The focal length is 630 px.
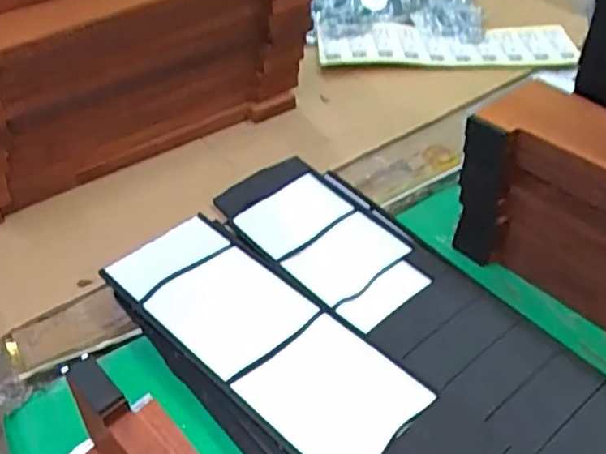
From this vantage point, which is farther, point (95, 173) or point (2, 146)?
point (95, 173)

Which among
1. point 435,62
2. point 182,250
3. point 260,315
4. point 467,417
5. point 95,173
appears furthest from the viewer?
point 435,62

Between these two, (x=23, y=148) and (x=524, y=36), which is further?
(x=524, y=36)

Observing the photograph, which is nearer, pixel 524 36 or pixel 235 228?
pixel 235 228

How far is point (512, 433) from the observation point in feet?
1.237

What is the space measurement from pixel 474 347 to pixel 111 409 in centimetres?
24.0

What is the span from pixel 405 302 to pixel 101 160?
0.318 metres

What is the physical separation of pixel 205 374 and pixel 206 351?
0.058 m

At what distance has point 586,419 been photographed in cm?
38.7

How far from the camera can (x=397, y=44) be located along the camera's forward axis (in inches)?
30.13

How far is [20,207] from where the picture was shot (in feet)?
1.869

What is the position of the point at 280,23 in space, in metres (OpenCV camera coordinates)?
(-0.022, -0.197, 0.606)

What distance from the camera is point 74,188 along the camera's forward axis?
0.591m

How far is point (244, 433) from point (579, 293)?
26.9 centimetres

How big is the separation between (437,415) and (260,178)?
10.92 inches

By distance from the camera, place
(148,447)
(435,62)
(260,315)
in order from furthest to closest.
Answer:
1. (435,62)
2. (260,315)
3. (148,447)

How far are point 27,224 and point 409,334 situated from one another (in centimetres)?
35.1

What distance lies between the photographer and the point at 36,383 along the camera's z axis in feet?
1.393

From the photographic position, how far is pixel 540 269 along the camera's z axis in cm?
49.4

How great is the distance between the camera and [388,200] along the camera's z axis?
1.875 ft

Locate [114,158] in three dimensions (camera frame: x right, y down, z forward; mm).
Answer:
(-182, -66, 603)

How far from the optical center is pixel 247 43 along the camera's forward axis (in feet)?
2.095

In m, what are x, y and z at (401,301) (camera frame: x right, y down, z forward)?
(0.072, 0.054, 0.464)
